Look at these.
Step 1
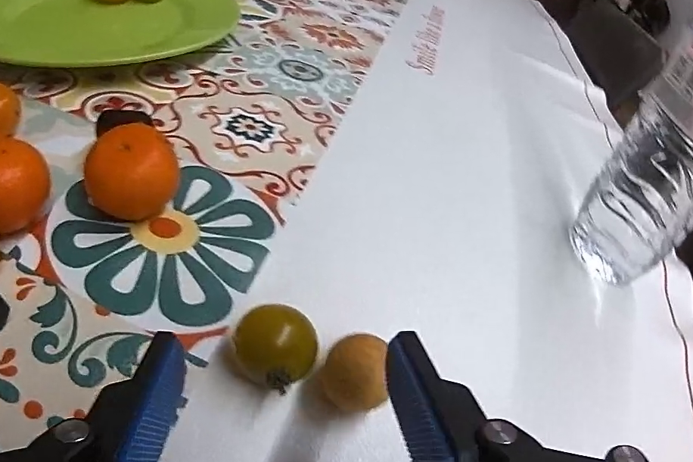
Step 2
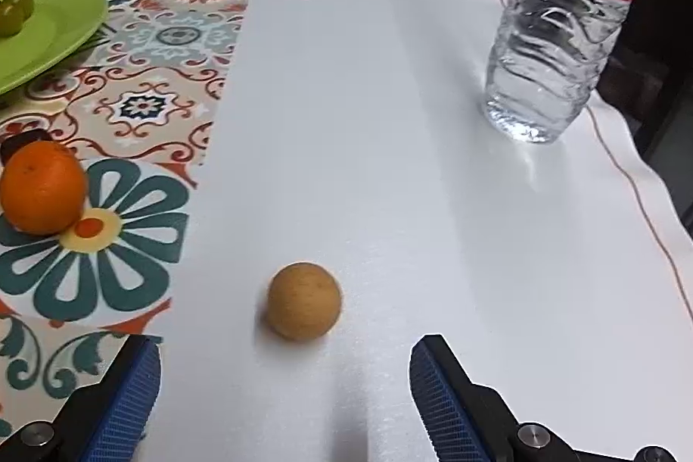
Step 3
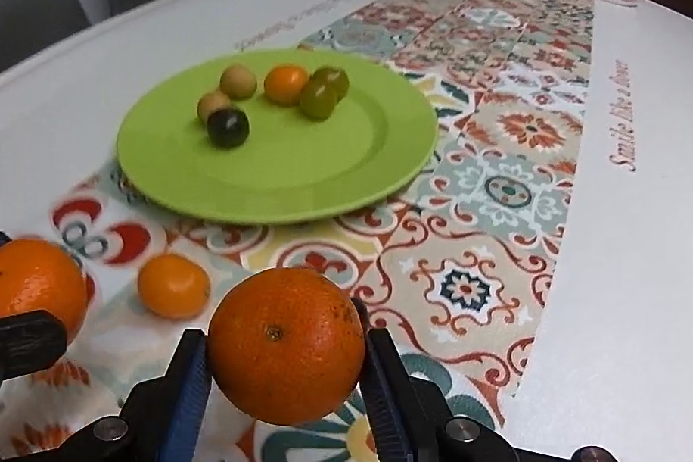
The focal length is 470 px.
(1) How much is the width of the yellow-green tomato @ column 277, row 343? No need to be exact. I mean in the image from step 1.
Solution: 0.03 metres.
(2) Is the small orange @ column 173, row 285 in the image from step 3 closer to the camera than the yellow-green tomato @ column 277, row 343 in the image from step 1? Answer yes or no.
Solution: No.
